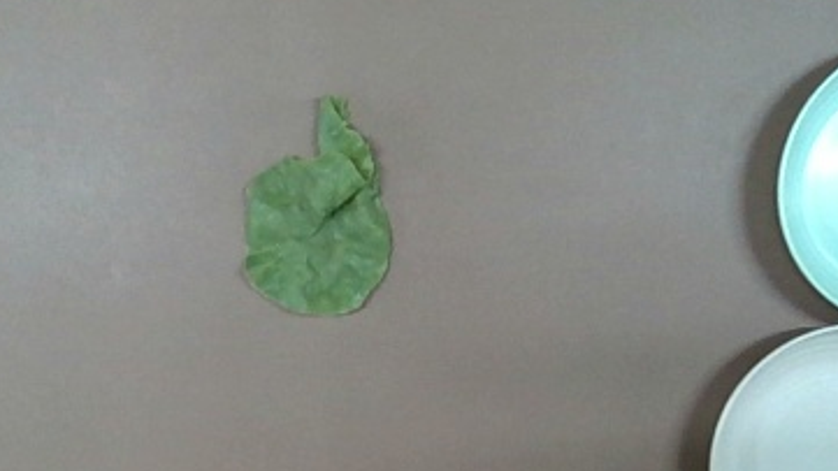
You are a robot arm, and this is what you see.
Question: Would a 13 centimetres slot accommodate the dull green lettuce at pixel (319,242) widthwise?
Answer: yes

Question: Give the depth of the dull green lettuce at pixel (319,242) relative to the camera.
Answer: approx. 0.633 metres

